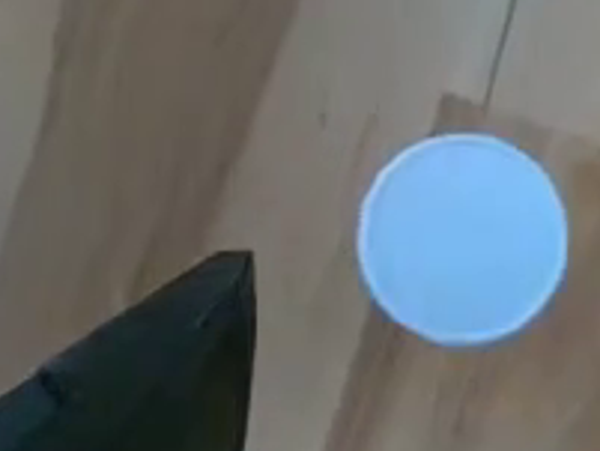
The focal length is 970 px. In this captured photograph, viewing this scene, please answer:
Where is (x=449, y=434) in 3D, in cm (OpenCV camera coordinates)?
(2.8, 3.9, 18.3)

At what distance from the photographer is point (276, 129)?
18.2cm

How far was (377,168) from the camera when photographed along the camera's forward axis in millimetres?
182

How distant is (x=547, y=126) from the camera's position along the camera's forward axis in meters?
0.181

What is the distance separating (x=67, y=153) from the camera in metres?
0.183

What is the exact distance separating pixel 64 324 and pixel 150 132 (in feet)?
0.126

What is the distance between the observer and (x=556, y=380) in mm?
182

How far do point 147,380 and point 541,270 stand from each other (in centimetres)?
6.5

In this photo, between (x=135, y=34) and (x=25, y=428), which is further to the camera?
(x=135, y=34)

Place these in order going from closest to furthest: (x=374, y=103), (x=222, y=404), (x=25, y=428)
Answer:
1. (x=25, y=428)
2. (x=222, y=404)
3. (x=374, y=103)

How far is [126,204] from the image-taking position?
0.183 metres

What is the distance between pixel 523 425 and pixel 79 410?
12.7cm

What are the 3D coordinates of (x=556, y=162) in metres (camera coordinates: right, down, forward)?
(0.049, -0.012, 0.181)

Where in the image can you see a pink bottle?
(464, 237)

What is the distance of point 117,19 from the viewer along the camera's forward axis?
0.598 ft

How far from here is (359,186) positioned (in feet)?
0.597

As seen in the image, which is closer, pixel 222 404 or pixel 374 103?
pixel 222 404

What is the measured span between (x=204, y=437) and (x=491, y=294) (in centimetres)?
5.1
